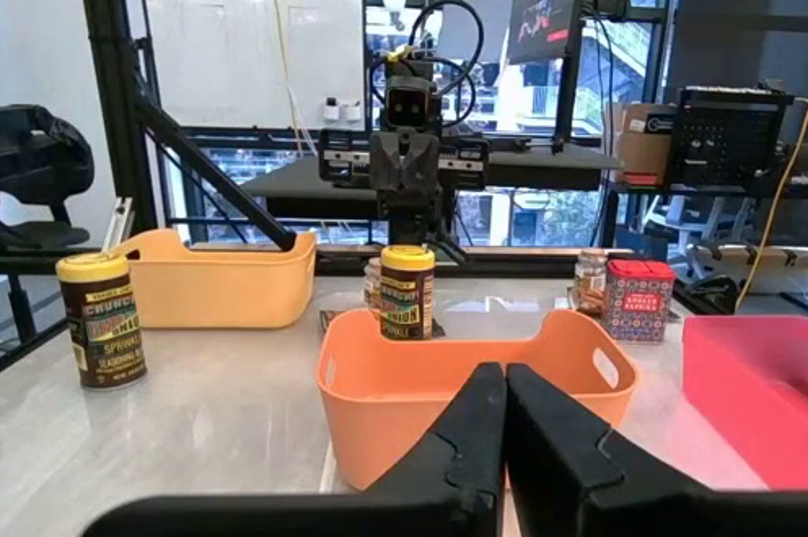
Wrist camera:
**What left-right shift would put the TCP in line with the orange bin at (473, 391), in m?**
left: 0.008

